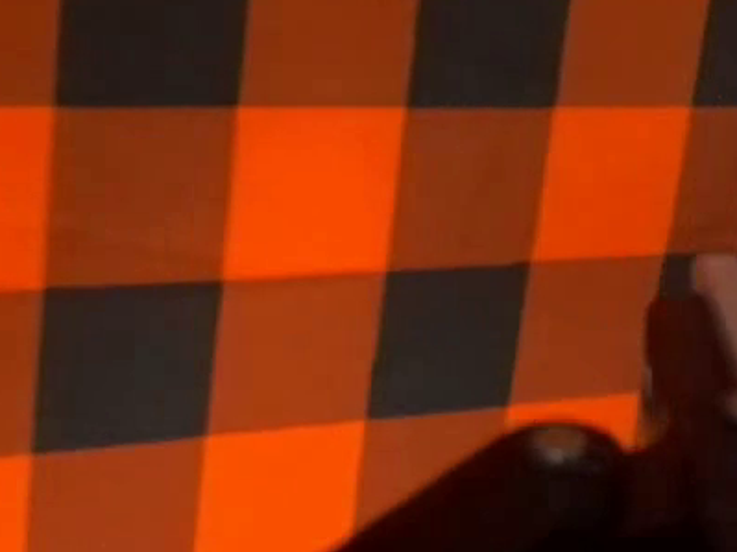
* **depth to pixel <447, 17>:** 317 millimeters.
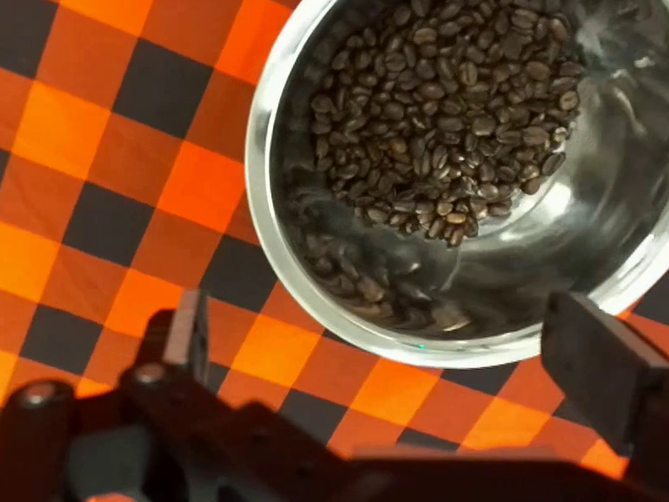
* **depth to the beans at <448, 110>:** 297 millimeters.
